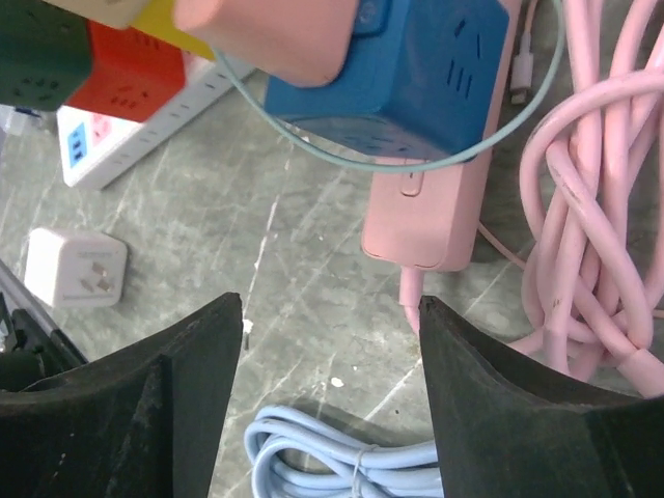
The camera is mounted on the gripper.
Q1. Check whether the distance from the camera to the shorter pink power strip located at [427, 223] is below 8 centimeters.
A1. No

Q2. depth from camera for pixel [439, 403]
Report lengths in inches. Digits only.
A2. 4

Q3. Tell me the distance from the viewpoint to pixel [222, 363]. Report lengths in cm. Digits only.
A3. 13

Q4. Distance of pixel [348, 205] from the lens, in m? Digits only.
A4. 0.25

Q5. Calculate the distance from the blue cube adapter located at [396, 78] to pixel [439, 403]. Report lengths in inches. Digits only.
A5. 4

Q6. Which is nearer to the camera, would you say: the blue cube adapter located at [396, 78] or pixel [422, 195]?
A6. blue cube adapter located at [396, 78]

